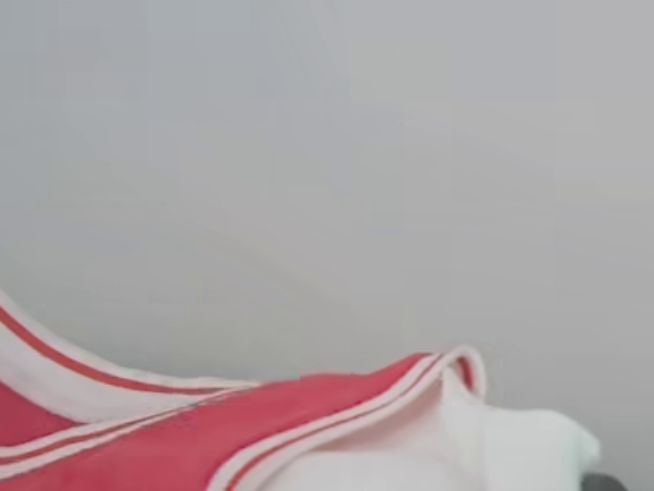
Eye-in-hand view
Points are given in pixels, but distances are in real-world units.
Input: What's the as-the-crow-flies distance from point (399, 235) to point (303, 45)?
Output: 134 mm
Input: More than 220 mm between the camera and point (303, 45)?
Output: yes
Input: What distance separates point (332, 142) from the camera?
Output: 534 mm
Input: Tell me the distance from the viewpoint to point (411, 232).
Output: 547 mm
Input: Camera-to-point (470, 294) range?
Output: 555 mm
